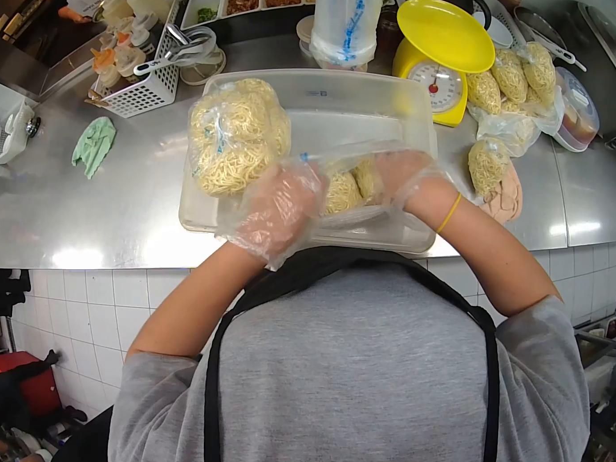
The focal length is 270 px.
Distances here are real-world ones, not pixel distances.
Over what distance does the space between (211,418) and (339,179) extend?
13.14 inches

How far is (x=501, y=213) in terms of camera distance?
1.346 feet

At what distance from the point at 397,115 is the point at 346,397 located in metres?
0.457

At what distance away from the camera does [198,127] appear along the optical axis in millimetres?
309

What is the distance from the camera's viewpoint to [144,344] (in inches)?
10.01

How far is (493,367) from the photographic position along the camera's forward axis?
0.139m

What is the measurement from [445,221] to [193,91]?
21.65 inches

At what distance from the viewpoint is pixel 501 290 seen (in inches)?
9.16

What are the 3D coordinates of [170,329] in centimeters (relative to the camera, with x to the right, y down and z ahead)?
(-15.0, 10.8, 26.0)

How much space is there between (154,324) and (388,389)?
0.258 metres

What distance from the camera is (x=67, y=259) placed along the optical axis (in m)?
1.445

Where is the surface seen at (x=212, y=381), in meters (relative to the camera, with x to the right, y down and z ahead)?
(-0.063, 0.101, 0.155)

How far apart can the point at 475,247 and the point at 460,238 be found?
1.9 centimetres

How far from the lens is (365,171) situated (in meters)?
0.386

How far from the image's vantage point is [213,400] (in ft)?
0.475

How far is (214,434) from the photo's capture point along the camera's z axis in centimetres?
12.6

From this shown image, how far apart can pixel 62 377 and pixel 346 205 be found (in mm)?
2740

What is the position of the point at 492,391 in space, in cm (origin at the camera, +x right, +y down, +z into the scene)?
(12.3, 10.1, 12.5)
